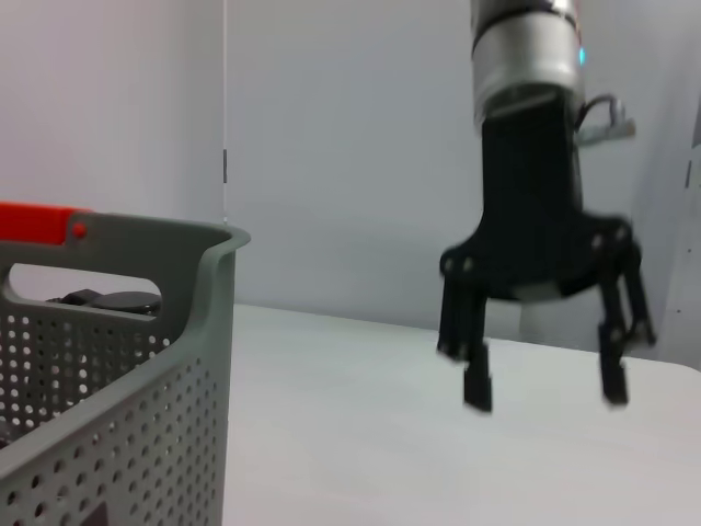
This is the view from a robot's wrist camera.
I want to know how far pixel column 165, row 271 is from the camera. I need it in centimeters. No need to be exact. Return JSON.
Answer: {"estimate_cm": 39}
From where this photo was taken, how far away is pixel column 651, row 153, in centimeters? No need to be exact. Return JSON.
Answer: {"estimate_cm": 80}
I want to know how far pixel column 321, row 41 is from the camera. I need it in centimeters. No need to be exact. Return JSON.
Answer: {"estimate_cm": 81}
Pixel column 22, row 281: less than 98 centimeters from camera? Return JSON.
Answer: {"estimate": true}
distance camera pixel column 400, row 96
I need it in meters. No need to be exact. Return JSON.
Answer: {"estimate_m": 0.80}
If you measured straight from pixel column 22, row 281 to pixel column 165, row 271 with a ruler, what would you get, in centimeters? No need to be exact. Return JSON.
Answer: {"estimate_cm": 22}
